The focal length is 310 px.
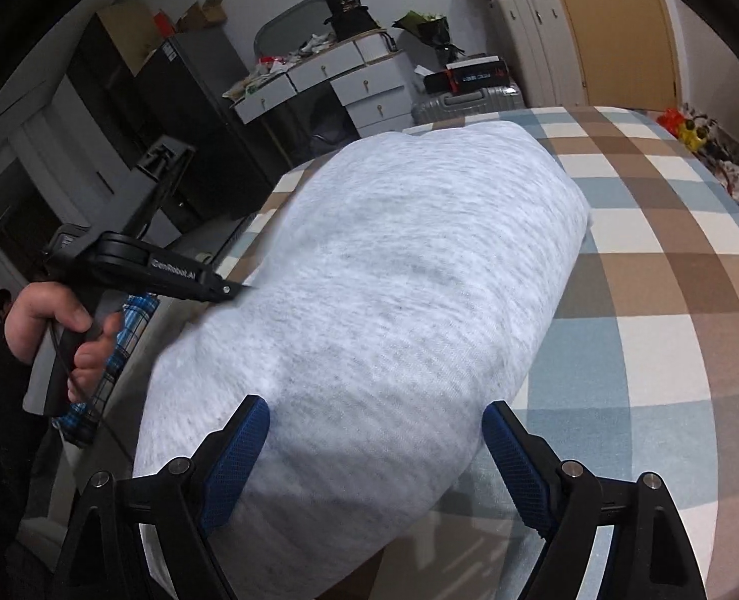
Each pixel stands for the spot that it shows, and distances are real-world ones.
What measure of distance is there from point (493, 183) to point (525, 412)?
125 mm

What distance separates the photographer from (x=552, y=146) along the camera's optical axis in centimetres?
33.1

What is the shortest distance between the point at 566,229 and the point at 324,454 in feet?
0.560

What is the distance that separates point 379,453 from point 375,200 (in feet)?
0.433

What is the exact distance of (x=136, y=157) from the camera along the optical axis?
1940 millimetres

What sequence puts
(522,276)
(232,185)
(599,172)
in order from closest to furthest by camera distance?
1. (522,276)
2. (599,172)
3. (232,185)

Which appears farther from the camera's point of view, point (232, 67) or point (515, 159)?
point (232, 67)

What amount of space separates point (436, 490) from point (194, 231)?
9.501 ft

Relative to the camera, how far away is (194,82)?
128.3 centimetres

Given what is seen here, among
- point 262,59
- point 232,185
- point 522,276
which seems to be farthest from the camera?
point 232,185

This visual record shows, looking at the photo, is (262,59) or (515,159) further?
(262,59)

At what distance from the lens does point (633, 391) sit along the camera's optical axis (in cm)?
12.1

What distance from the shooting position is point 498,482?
12.7 cm

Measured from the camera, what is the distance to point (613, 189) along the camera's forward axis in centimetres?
23.6

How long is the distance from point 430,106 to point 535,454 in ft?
4.209

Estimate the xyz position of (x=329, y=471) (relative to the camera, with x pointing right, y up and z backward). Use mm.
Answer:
(-15, -63, -103)

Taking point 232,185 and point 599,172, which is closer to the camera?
point 599,172

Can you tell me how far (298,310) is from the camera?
14.7 cm

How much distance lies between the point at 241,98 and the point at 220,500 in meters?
1.900

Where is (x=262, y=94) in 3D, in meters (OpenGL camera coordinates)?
(-0.572, 1.105, -1.342)

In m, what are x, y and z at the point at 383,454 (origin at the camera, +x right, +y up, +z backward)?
(0.005, -0.056, -0.103)

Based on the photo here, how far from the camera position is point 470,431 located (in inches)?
4.41

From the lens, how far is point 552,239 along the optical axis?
0.146 meters
